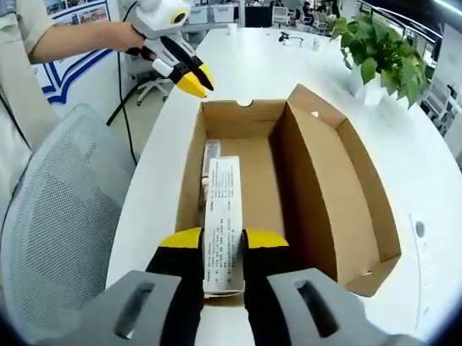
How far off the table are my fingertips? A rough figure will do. The tips are 12 cm up.
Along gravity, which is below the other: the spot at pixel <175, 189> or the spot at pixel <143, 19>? It's the spot at pixel <175, 189>.
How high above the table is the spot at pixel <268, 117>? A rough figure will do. Its height is 6 cm.
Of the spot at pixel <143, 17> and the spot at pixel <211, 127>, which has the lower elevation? The spot at pixel <211, 127> is lower.
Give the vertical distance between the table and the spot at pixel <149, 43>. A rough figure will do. Its height is 21 cm.
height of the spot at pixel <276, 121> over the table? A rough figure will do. Its height is 5 cm.
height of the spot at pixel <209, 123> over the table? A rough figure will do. It's 5 cm up.
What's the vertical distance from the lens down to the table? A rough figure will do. It's 26 cm up.
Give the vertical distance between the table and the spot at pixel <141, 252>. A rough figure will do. Its height is 0 cm.
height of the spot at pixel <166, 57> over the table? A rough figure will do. It's 18 cm up.
